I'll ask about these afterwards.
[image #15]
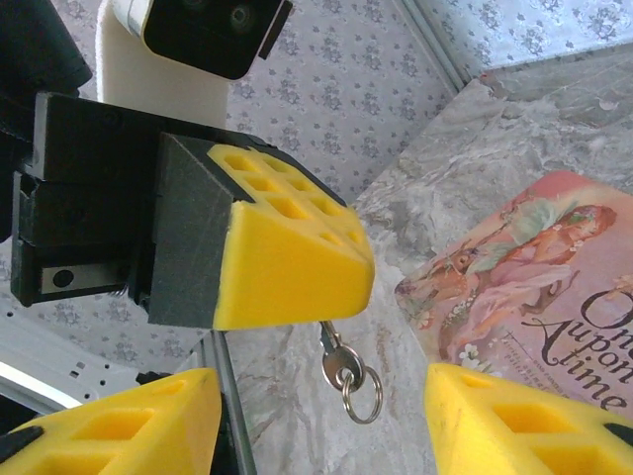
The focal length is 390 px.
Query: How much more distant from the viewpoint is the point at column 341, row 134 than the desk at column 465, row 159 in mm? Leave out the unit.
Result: 196
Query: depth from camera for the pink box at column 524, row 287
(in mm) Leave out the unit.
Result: 268
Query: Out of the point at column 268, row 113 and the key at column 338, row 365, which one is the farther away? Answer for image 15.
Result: point at column 268, row 113
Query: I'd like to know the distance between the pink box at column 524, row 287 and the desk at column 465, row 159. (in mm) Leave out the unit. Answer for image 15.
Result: 366
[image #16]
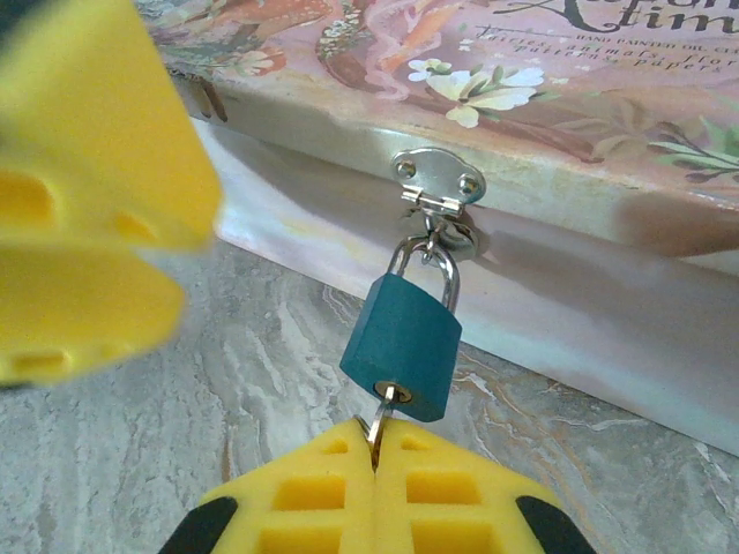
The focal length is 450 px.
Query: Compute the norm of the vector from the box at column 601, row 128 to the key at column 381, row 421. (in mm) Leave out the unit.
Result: 77
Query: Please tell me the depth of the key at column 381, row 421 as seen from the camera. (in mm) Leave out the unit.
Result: 88
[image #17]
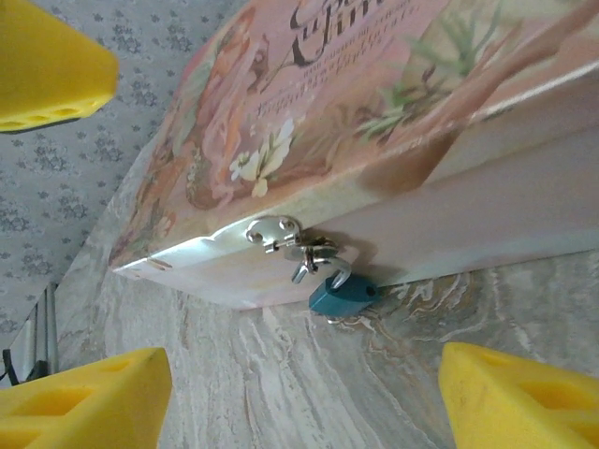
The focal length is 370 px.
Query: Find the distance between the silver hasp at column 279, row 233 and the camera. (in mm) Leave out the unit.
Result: 126
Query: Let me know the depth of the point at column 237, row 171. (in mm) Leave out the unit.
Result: 145
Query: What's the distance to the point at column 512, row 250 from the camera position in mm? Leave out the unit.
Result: 133
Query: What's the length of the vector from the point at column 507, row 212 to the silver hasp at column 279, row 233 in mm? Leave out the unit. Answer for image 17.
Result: 73
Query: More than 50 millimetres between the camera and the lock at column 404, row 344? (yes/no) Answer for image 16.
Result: Yes
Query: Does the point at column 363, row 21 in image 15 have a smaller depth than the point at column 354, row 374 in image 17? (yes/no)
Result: No
